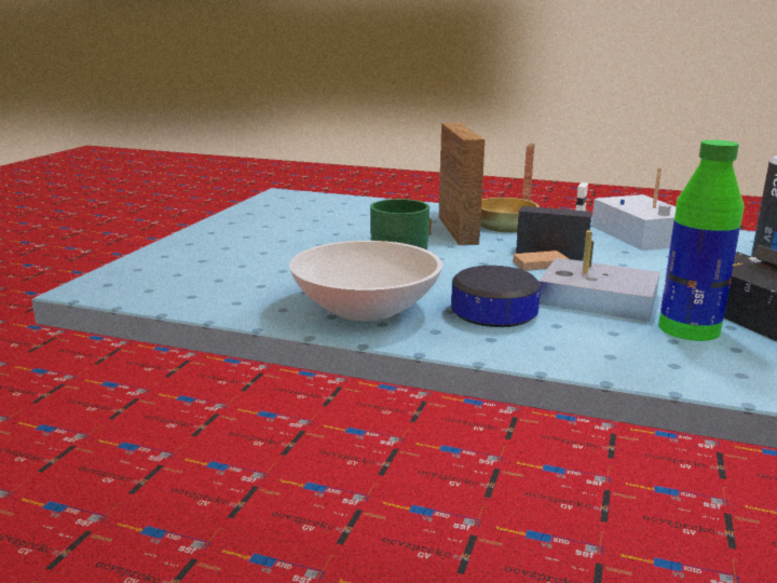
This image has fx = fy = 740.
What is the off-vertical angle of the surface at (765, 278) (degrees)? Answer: 90
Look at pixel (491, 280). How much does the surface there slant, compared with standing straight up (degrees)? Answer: 90
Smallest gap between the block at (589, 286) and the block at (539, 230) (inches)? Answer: 3.1
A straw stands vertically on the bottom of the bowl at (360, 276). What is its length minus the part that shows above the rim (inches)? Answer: 1.7
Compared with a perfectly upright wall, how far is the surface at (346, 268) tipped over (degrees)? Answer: 42
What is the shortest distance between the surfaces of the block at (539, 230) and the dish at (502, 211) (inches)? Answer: 2.1
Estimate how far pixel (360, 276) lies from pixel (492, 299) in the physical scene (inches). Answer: 6.2
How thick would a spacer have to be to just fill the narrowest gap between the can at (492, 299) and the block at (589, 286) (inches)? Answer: 0.3
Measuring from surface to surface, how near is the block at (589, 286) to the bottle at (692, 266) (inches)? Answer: 0.3
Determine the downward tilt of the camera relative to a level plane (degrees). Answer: 21
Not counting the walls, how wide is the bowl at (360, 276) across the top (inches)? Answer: 5.4
